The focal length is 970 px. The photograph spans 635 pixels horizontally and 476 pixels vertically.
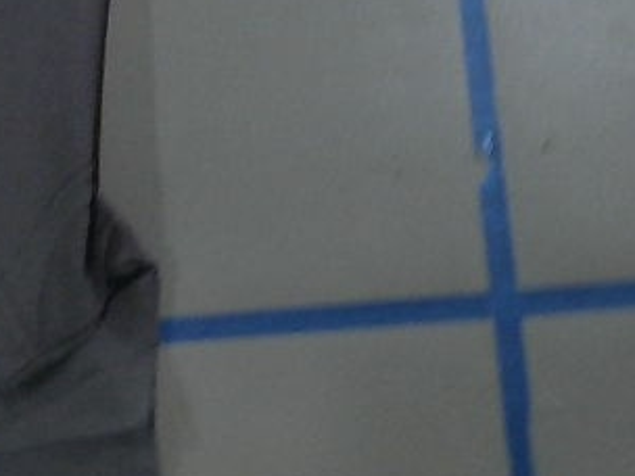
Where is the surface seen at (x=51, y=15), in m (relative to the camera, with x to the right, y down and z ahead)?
(-0.111, -0.093, 0.398)

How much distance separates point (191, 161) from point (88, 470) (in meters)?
0.12

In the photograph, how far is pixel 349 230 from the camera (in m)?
0.36

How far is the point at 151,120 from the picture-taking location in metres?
0.38

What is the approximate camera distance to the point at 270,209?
36.5 centimetres

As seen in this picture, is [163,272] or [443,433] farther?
[163,272]

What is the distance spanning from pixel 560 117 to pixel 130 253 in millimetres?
170

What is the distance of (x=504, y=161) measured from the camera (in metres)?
0.35

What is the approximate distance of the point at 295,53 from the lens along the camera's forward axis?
1.232 ft

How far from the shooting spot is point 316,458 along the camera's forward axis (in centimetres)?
34.5

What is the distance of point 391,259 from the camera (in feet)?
1.16

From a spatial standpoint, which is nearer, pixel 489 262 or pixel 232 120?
pixel 489 262

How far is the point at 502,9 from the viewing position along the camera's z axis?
1.193 feet

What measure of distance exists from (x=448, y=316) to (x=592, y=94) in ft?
0.32

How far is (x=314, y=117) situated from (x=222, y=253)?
2.47 inches

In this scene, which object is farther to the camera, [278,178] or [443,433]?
[278,178]

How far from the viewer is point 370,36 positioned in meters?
0.37

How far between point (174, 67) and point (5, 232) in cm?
9.4

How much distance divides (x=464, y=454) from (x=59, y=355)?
155 millimetres

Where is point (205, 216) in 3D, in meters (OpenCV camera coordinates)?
(-0.043, -0.008, 0.370)

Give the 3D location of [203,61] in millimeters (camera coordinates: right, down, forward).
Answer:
(-45, -70, 382)
